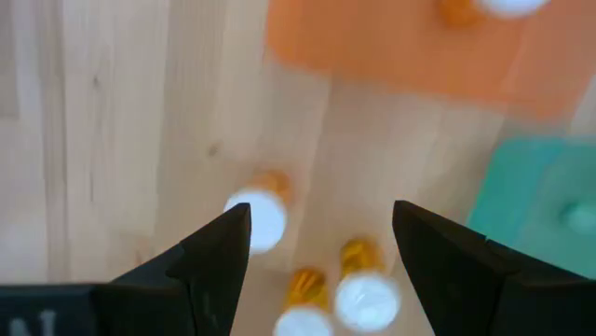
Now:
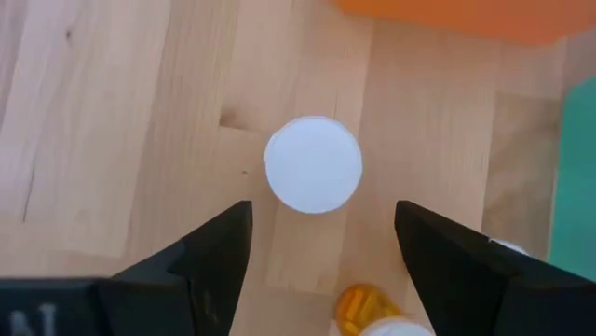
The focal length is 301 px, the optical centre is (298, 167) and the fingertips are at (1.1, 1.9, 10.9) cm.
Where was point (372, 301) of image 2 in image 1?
[313, 278]
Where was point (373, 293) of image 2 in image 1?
[315, 276]
